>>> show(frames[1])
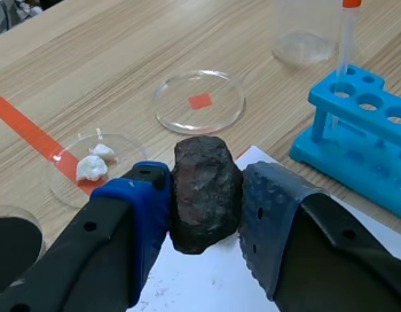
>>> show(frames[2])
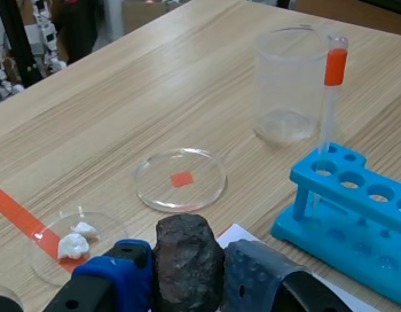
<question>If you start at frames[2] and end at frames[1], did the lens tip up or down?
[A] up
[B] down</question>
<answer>B</answer>
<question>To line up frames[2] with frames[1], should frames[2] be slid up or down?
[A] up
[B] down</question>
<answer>A</answer>
